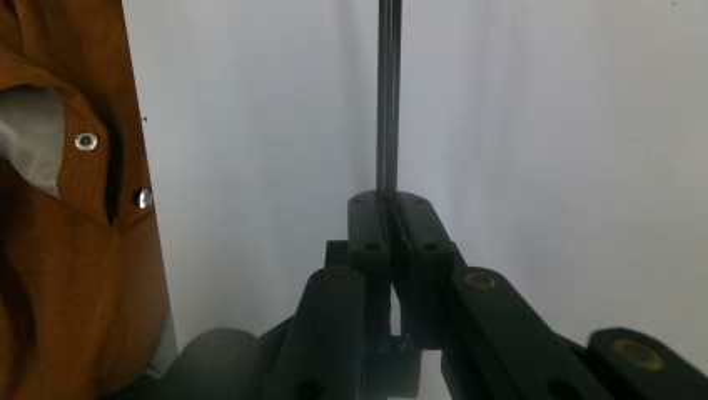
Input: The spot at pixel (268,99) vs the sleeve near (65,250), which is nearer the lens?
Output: the spot at pixel (268,99)
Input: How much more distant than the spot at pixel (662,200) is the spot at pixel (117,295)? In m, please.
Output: 0.091 metres
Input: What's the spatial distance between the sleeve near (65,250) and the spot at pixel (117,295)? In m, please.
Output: 0.043 metres
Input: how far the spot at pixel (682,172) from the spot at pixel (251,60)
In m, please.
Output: 0.189 metres
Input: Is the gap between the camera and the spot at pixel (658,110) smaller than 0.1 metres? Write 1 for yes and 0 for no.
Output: 0
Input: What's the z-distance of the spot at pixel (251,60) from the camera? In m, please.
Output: 0.165 metres
